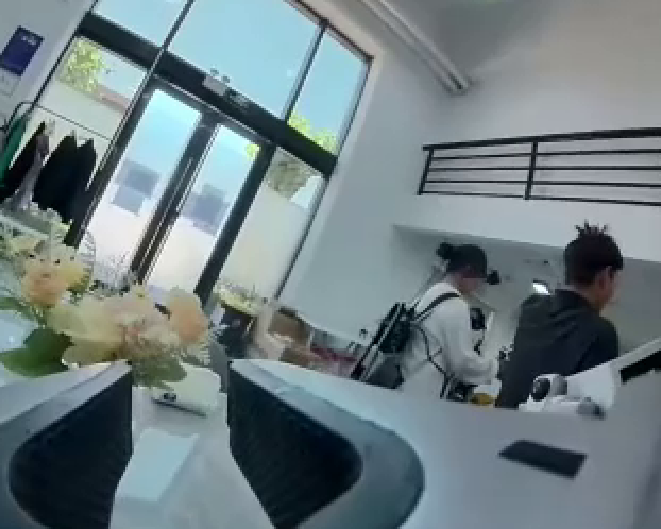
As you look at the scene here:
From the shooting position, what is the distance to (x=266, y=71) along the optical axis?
357.7 cm

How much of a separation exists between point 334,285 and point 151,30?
12.992ft

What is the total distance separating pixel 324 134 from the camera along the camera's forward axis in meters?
4.311

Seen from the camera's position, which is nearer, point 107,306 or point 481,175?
point 107,306

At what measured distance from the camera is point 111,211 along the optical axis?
2756mm

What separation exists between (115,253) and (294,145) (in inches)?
101.76

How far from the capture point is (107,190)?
267.3 centimetres

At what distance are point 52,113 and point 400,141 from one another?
4.671 meters

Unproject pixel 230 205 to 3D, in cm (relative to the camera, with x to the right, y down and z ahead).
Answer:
(-114.9, -70.0, 365.5)

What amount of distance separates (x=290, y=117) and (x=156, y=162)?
1.852 meters

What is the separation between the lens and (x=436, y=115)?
211.03 inches

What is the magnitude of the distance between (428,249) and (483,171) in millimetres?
1532

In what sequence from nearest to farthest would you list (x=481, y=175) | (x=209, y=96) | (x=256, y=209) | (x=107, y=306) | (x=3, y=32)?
(x=107, y=306)
(x=3, y=32)
(x=209, y=96)
(x=256, y=209)
(x=481, y=175)

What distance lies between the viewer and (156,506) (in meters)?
0.354

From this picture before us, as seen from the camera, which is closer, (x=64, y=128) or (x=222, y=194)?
(x=64, y=128)

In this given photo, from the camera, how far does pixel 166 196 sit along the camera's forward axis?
312.0 centimetres

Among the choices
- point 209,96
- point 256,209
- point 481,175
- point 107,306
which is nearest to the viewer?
point 107,306

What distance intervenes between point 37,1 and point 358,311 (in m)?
5.561

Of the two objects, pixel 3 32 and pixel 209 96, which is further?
pixel 209 96

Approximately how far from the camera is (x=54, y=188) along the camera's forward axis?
1.963m

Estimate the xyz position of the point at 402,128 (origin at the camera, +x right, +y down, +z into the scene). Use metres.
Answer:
(1.186, -1.984, 4.868)

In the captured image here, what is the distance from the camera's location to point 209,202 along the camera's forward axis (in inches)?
136.85

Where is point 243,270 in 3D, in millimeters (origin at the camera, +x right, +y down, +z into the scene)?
(-1056, 96, 3950)
